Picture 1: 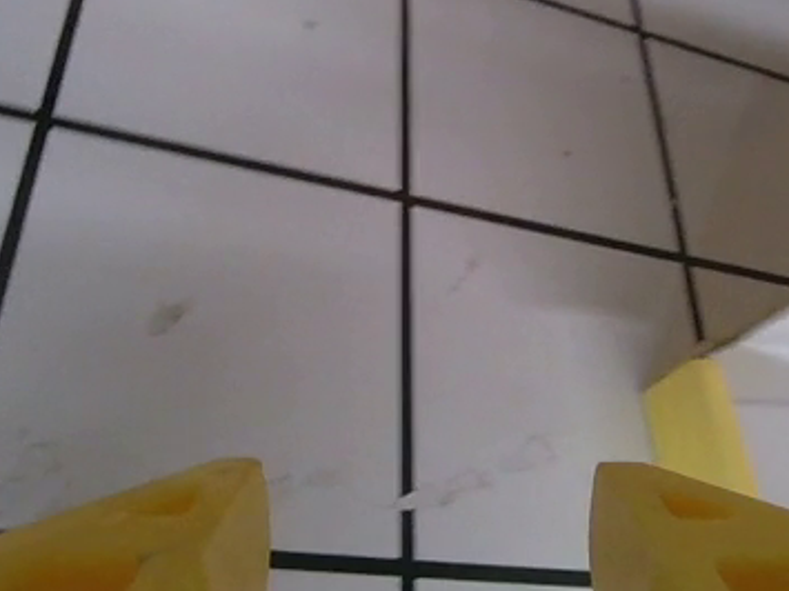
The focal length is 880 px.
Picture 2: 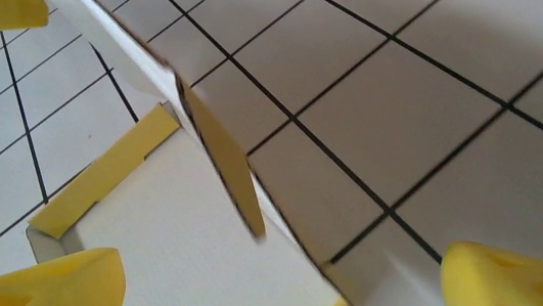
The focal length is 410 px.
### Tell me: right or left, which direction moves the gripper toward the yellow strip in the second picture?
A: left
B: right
A

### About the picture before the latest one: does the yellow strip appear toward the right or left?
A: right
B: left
A

